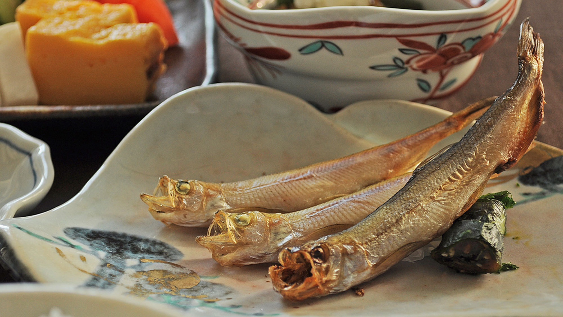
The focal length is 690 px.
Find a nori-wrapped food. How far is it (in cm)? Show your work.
Position in the image: (476, 236)
Endpoints: (453, 268), (508, 192)
Size in the image = √((508 − 453)² + (268 − 192)²) = 94 px
Physical size ≈ 3.2 cm
Distance = focal length × physical size ÷ size in the image = 690 × 3.2 ÷ 94 = 23.5 cm
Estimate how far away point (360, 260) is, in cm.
22.4
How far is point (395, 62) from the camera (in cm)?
32.9
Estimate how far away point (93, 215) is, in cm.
27.3
